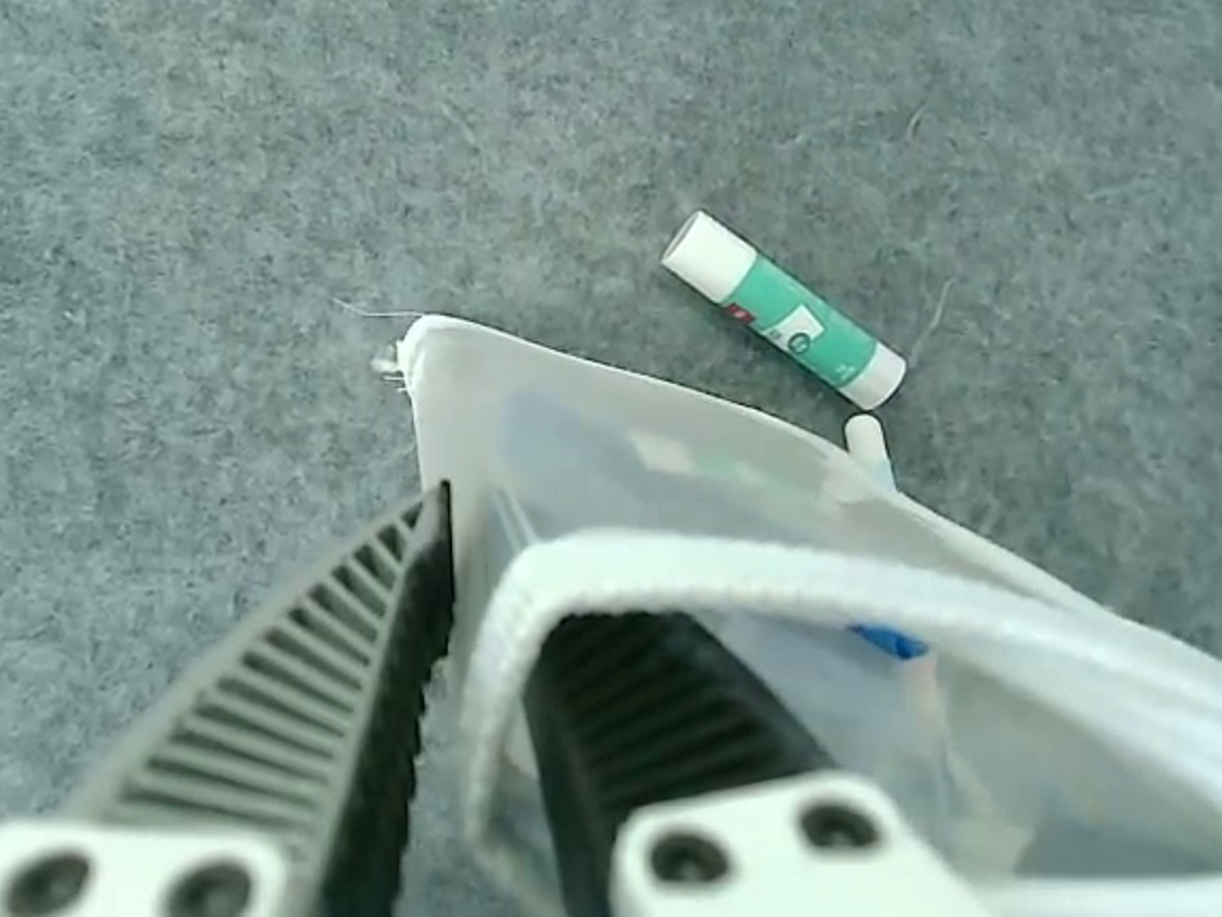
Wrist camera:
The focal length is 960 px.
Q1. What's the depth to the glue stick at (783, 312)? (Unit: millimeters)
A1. 272 mm from the camera.

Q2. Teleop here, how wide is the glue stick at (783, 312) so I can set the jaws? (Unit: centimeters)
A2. I'd say 1.8 cm.

